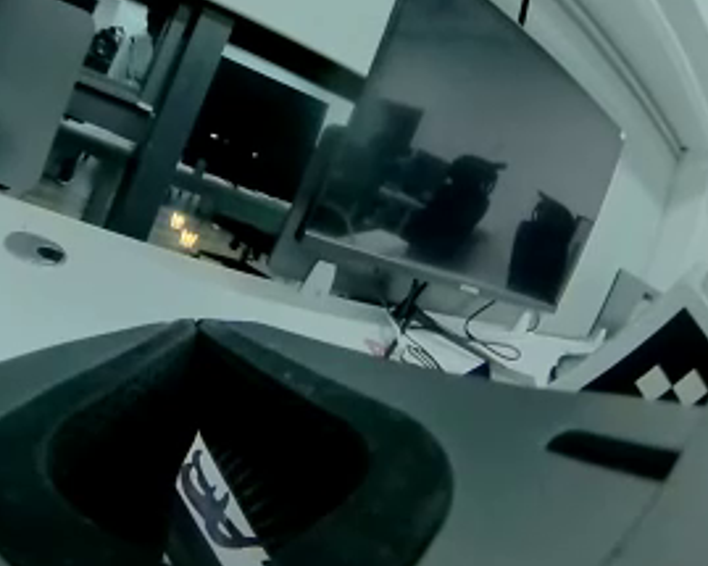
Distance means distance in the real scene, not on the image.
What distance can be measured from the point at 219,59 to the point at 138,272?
0.51m

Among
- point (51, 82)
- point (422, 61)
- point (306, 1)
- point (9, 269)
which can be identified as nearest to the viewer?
point (9, 269)

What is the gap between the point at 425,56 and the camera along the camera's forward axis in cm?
41.4

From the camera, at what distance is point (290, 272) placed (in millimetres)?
598

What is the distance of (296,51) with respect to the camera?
0.74 meters

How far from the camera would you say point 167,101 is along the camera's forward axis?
63.9 centimetres

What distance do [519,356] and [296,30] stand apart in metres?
0.77

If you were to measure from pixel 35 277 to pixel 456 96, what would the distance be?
1.621 ft

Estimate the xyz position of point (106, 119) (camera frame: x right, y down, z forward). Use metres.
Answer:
(-0.469, -0.299, 0.619)

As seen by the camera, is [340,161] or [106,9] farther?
[106,9]

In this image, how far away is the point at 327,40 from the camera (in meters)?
0.75

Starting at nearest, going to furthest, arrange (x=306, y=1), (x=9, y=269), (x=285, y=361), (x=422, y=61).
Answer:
(x=285, y=361) < (x=9, y=269) < (x=422, y=61) < (x=306, y=1)

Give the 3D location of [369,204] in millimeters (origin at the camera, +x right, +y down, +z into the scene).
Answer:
(20, -87, 463)

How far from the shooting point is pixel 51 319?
0.25m

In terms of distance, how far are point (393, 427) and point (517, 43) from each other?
22.46 inches

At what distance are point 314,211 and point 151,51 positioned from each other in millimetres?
555

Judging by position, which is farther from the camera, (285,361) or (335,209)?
(335,209)

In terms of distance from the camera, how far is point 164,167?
2.282 feet

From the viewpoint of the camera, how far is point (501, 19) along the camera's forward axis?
0.46 m

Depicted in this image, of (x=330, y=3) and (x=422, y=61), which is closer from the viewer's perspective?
(x=422, y=61)

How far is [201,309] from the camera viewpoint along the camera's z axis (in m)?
0.41

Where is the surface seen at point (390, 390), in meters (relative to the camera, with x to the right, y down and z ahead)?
(0.007, 0.019, 0.077)

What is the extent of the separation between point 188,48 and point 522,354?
89.2cm
